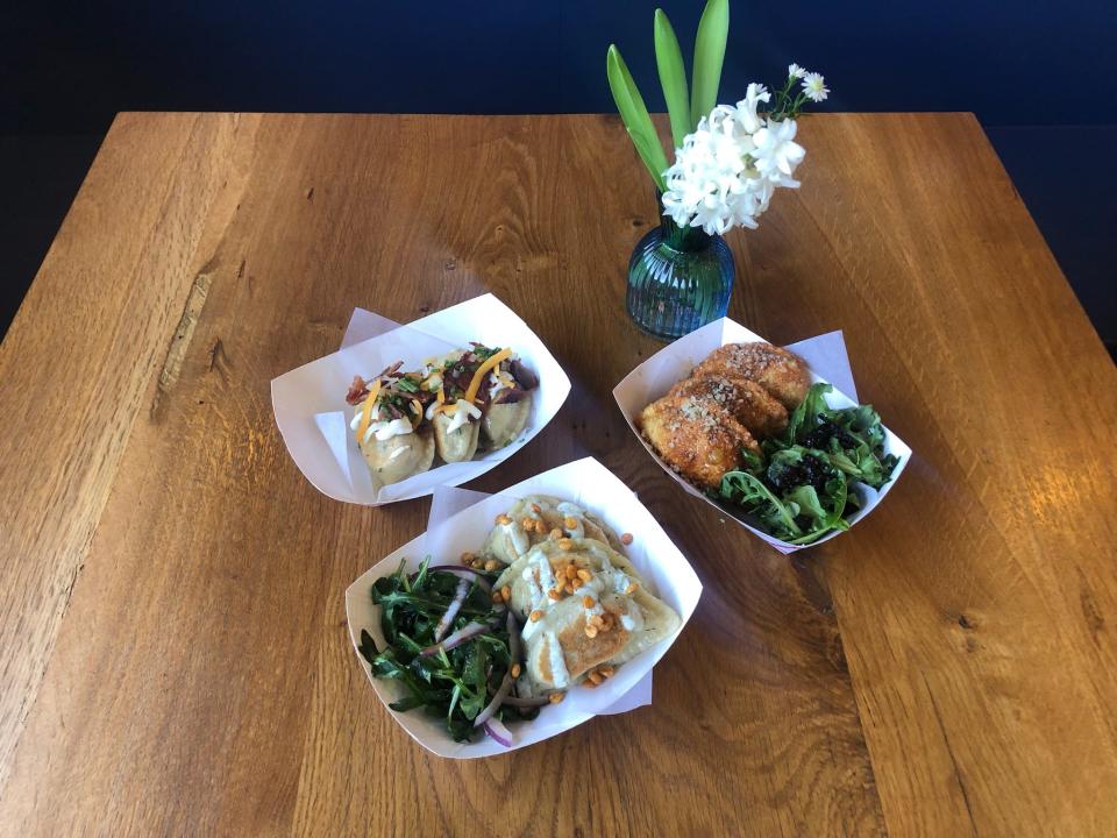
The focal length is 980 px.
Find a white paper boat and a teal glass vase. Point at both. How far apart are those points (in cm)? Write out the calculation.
White paper boat: at (471, 534), depth ≈ 57.2 cm
Teal glass vase: at (678, 281), depth ≈ 67.2 cm
Offset in the image plane ≈ 20.9 cm
Depth offset = 67.2 − 57.2 = 10.0 cm
Straight-line distance = √(offset in the image plane² + depth offset²) = √(20.9² + 10.0²) = 23.2 cm
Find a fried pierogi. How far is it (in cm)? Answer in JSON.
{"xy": [582, 612], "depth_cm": 51.2}
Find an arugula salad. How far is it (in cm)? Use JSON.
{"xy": [449, 650], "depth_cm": 51.7}
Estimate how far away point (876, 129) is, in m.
0.870
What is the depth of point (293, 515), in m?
0.612
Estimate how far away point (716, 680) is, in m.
0.547
